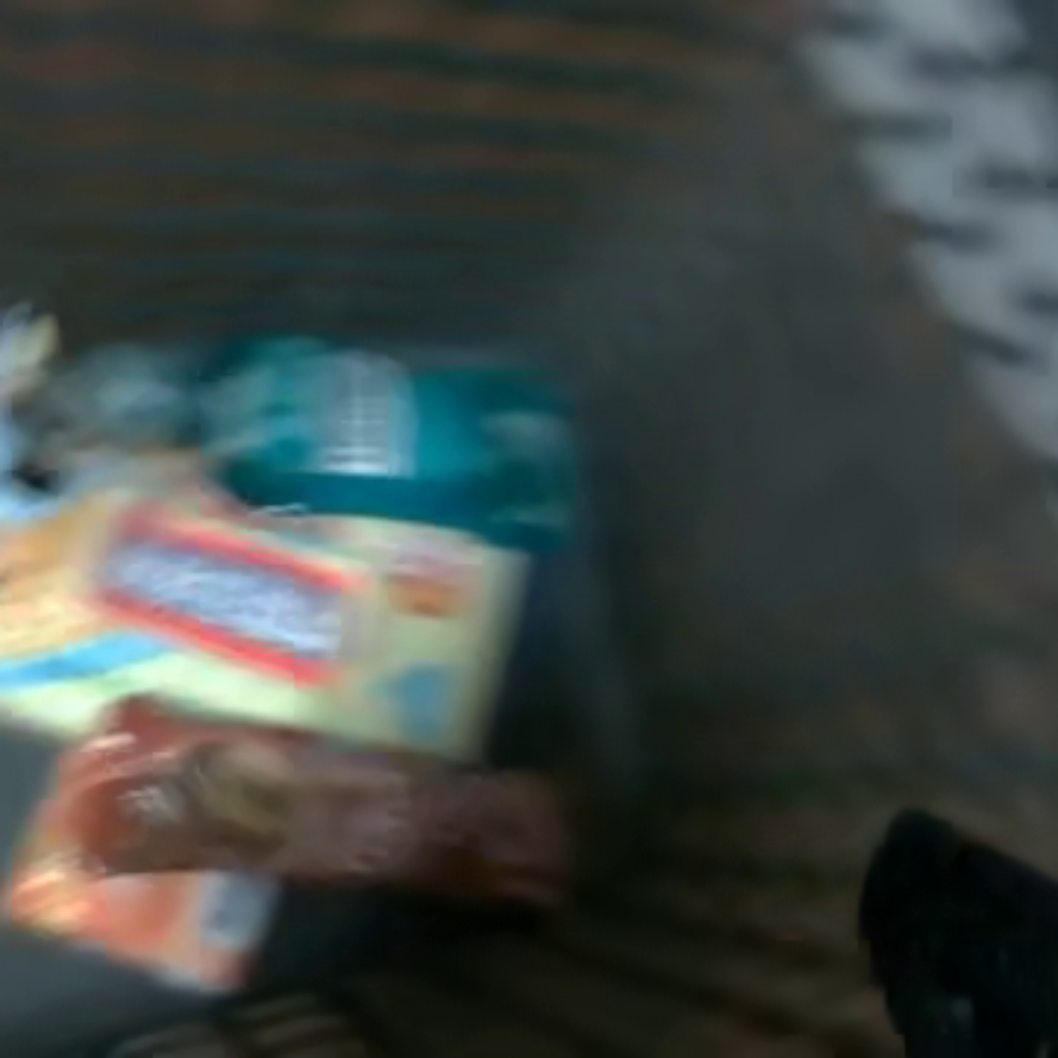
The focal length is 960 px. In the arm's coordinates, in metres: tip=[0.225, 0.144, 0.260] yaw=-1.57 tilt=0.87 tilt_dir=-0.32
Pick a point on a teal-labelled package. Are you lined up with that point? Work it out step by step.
Teal-labelled package: pixel (360, 436)
Where the gripper would land if it went straight down: (135, 875)
Error right in the image ~ 0.062 m
Error up in the image ~ 0.149 m
Image right, in the arm's axes = (cos(yaw), sin(yaw)) = (cos(-1.57), sin(-1.57)) = (0.001, -1.000)
Image up, in the arm's axes = (-sin(yaw), cos(yaw)) = (1.000, 0.001)
Move = error right * image right + error up * image up = 0.062 * (0.001, -1.000) + 0.149 * (1.000, 0.001) = (0.149, -0.062) m
Target = tip + move = (0.225, 0.144) + (0.149, -0.062) = (0.374, 0.082) m
Distance to move = sqrt(0.149**2 + (-0.062)**2) = 0.161 m
Lined up (within 0.02 m)? 0.161 >= 0.02, so no
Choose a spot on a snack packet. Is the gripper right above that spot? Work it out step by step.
Snack packet: pixel (195, 794)
Where the gripper would land if it went straight down: (135, 875)
Error right in the image ~ 0.014 m
Error up in the image ~ 0.023 m
Image right, in the arm's axes = (cos(yaw), sin(yaw)) = (cos(-1.57), sin(-1.57)) = (0.001, -1.000)
Image up, in the arm's axes = (-sin(yaw), cos(yaw)) = (1.000, 0.001)
Move = error right * image right + error up * image up = 0.014 * (0.001, -1.000) + 0.023 * (1.000, 0.001) = (0.023, -0.014) m
Target = tip + move = (0.225, 0.144) + (0.023, -0.014) = (0.248, 0.130) m
Distance to move = sqrt(0.023**2 + (-0.014)**2) = 0.027 m
Lined up (within 0.02 m)? 0.027 >= 0.02, so no
